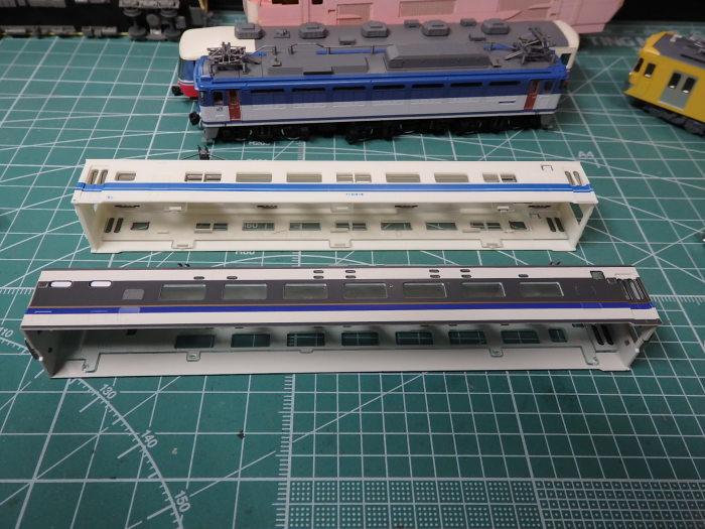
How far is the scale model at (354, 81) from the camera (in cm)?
18.6
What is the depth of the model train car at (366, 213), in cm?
15.2
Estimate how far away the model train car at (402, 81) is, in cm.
18.6
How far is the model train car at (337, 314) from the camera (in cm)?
12.6
